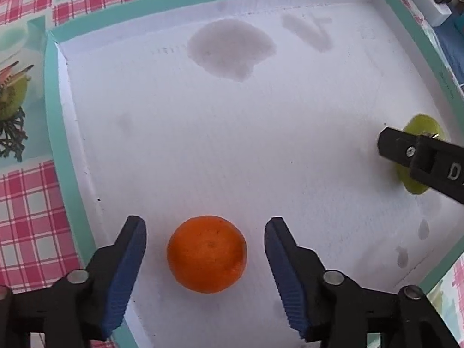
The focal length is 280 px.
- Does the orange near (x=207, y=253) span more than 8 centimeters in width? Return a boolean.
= False
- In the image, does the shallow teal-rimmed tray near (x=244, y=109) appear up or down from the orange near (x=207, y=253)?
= up
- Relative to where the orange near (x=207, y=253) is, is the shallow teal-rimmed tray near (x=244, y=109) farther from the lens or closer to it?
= farther
